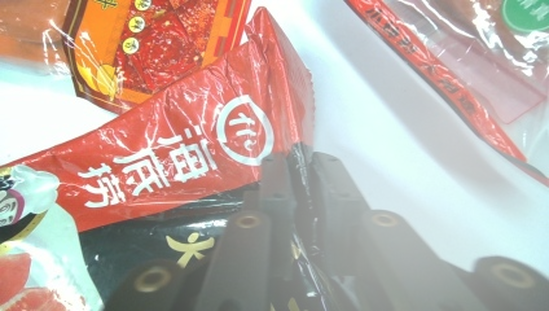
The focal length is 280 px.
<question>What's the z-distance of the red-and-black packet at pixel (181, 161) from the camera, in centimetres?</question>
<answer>about 9.1cm</answer>
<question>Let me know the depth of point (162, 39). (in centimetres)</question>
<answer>about 14.0cm</answer>
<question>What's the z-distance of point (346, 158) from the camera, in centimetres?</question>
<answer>about 11.5cm</answer>
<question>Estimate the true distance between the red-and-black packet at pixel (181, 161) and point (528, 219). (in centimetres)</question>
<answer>about 12.0cm</answer>
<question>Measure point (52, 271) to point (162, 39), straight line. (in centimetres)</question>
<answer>about 10.9cm</answer>
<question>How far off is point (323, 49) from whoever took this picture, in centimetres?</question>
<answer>about 12.4cm</answer>
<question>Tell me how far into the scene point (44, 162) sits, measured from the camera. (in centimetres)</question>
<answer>about 9.6cm</answer>
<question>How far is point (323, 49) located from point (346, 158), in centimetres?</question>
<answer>about 4.9cm</answer>
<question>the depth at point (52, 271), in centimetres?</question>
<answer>about 8.9cm</answer>
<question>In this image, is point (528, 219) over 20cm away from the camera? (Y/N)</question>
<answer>N</answer>
